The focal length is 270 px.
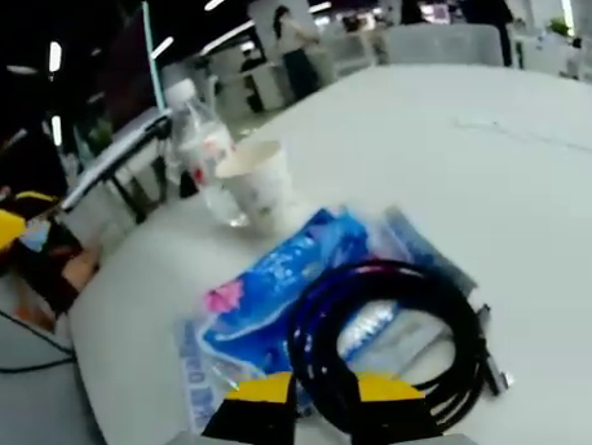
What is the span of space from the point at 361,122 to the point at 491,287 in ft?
1.25

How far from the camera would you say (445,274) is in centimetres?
14.6

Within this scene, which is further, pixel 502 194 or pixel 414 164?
pixel 414 164

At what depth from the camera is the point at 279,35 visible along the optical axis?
9.302 ft

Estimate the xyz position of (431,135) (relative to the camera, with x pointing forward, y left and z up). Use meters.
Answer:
(0.343, -0.189, 0.129)

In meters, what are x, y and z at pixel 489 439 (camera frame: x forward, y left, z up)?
(0.080, -0.099, -0.109)

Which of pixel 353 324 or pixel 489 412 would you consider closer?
pixel 489 412

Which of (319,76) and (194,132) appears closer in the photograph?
(194,132)

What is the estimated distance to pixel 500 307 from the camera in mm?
136

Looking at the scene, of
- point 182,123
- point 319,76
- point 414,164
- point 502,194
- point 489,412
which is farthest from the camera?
point 319,76

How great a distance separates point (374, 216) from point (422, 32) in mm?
978

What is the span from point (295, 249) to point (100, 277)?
0.38m

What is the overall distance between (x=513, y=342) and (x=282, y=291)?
0.16m

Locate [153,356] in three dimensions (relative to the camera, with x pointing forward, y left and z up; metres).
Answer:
(0.207, 0.135, -0.120)

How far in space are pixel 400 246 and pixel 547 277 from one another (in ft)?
0.39

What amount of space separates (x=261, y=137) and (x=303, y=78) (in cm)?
307.8

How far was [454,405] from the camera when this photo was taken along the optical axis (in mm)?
95

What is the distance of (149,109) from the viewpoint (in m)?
0.44

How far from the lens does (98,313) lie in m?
0.30

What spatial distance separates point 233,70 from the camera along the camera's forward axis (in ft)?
13.20

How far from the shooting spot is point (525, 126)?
0.29 metres

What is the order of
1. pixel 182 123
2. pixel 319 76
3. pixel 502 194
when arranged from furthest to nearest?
pixel 319 76 > pixel 182 123 > pixel 502 194

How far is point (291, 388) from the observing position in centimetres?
8.5
